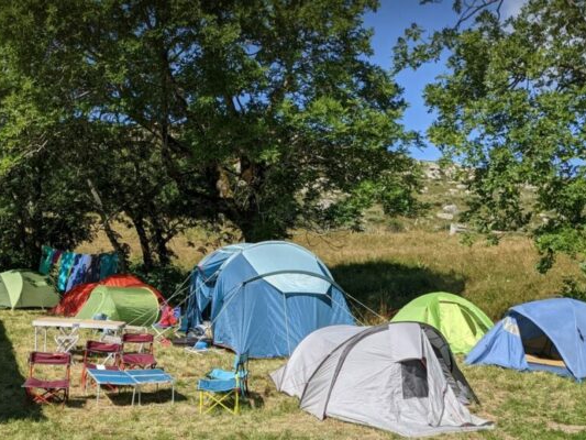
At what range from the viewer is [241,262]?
13931 millimetres

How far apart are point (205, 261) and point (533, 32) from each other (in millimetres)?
10329

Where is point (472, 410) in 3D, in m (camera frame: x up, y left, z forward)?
(-2.91, -2.73, 9.57)

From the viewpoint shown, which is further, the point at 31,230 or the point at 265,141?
the point at 31,230

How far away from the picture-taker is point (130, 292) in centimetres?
1594

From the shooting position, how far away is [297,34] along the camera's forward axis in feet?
56.6

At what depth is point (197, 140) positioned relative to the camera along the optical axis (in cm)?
1635

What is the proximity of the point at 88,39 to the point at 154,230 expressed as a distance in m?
8.02

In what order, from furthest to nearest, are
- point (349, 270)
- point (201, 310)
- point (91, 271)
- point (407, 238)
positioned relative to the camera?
point (407, 238) → point (349, 270) → point (91, 271) → point (201, 310)

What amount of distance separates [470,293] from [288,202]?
7013 millimetres

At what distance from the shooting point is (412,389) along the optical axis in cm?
892

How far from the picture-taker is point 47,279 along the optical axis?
1995 centimetres

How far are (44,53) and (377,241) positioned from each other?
2211 centimetres

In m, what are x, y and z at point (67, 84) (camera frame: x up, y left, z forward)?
(3.67, 6.09, 16.62)

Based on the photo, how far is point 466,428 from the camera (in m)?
8.55

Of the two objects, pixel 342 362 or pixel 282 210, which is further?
pixel 282 210

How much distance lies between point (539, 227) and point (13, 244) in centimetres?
1792

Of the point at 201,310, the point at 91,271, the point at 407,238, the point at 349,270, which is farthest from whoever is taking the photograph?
the point at 407,238

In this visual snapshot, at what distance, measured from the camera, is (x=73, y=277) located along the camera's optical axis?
20006mm

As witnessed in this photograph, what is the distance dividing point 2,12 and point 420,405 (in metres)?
12.9

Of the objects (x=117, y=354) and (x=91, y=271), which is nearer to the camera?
(x=117, y=354)

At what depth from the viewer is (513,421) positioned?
9080 mm

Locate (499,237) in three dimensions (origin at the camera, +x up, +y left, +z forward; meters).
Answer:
(-0.42, -5.15, 15.66)
